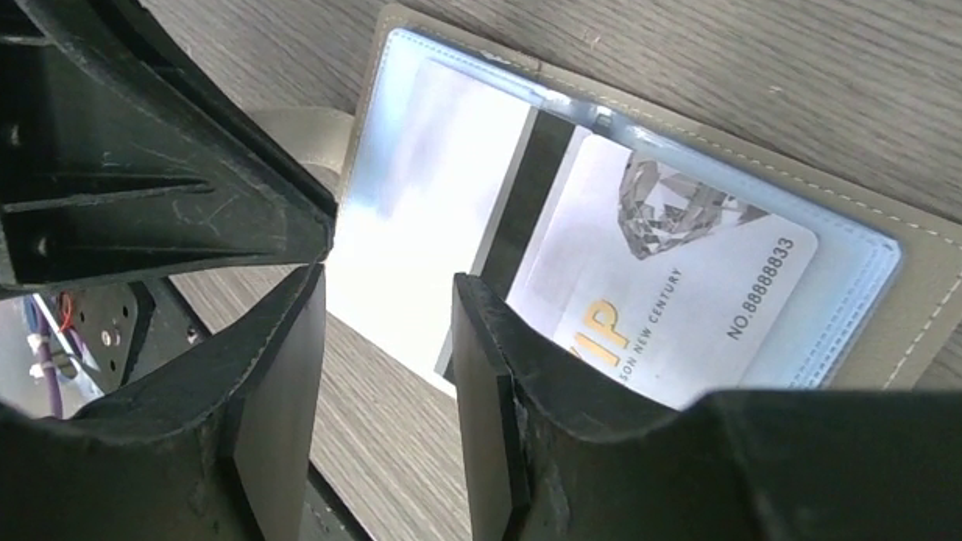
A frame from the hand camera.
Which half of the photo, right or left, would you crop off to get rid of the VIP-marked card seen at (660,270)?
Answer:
right
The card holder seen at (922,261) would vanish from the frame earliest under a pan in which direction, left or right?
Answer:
left
